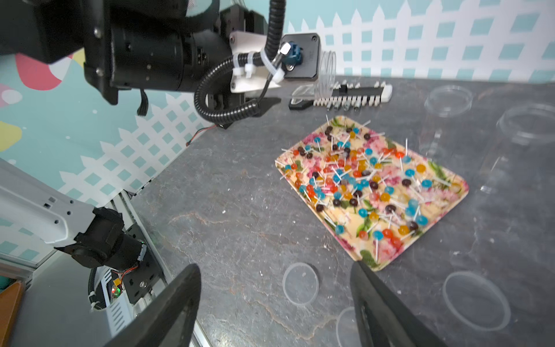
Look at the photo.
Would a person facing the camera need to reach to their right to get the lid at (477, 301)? no
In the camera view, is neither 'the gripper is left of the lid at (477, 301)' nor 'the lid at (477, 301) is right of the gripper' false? yes
